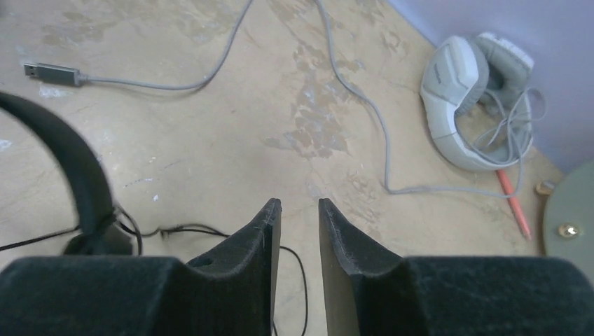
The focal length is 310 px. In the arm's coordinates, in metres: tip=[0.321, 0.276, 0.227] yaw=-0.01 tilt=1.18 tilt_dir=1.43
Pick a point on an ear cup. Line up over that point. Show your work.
Ear cup: pixel (471, 98)
Spot straight below the gripper: (244, 234)
Error right in the image ≈ 0.287 m
Error up in the image ≈ 0.181 m
Image right, in the arm's axes = (cos(yaw), sin(yaw)) = (cos(-0.01), sin(-0.01)) = (1.000, -0.010)
Image up, in the arm's axes = (-sin(yaw), cos(yaw)) = (0.010, 1.000)
Move = error right × image right + error up × image up = 0.287 × (1.000, -0.010) + 0.181 × (0.010, 1.000) = (0.289, 0.178) m
New position = tip + move = (0.321, 0.276) + (0.289, 0.178) = (0.610, 0.454) m
Distance to move = √(0.289² + 0.178²) = 0.339 m
Lined up before the move (within 0.02 m)? 0.339 ≥ 0.02, so no
